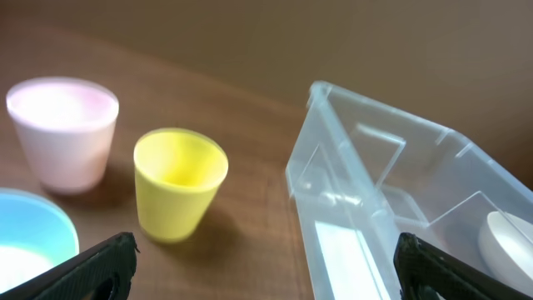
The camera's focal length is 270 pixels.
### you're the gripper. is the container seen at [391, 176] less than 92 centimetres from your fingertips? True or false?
True.

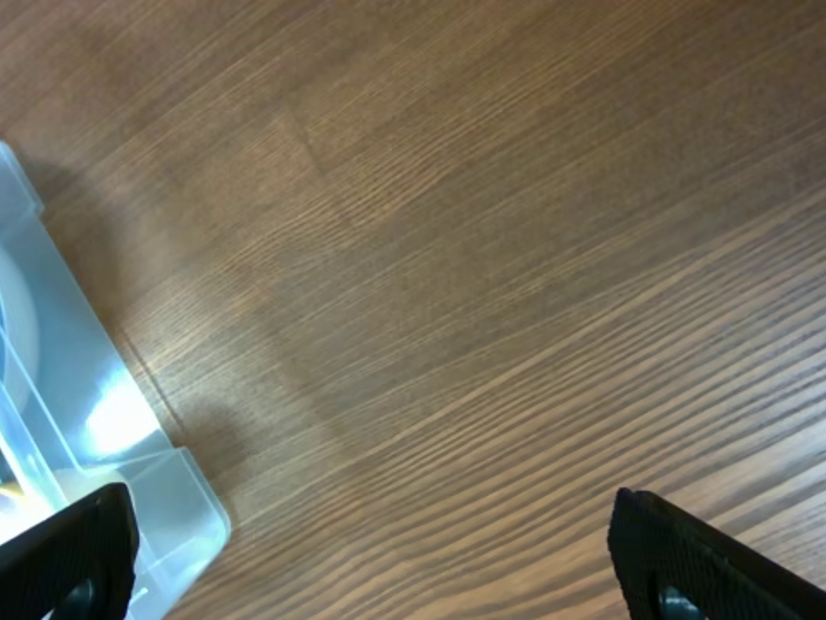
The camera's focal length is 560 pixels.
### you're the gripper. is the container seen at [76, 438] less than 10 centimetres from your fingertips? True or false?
False.

